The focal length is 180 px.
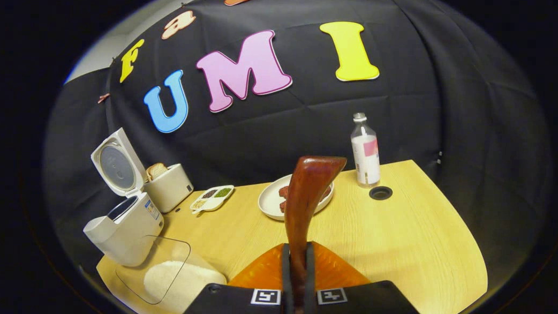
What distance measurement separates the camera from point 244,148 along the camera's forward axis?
2.282 ft

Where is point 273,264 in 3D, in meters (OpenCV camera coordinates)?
(-0.006, 0.081, 0.093)

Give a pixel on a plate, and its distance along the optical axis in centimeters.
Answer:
(271,201), 45.0 centimeters

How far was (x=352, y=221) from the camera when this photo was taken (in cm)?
27.8

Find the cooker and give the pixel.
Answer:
(125, 225)

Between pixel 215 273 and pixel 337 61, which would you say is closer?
pixel 215 273

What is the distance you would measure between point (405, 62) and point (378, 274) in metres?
0.73

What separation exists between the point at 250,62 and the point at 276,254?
667mm

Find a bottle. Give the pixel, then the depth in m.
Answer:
(366, 150), 0.333 m

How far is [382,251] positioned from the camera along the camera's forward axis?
0.18 m

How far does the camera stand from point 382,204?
28.5 cm

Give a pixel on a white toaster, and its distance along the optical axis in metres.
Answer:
[170, 185], 0.636 metres

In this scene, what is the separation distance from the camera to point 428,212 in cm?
20.3

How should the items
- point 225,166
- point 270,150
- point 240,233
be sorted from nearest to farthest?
point 240,233 < point 270,150 < point 225,166

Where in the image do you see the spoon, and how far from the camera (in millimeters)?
(304, 201), 90 millimeters

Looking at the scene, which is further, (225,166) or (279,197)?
(225,166)

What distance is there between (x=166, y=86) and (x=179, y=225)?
2.410 feet

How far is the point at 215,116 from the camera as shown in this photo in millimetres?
671

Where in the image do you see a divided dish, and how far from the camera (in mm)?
(213,198), 573 mm

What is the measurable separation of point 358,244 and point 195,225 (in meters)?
0.46

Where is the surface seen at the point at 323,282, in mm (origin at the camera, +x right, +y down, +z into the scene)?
(22, 78, 68)

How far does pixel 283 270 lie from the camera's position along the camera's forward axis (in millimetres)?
84

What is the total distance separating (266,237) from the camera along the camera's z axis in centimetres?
32.0
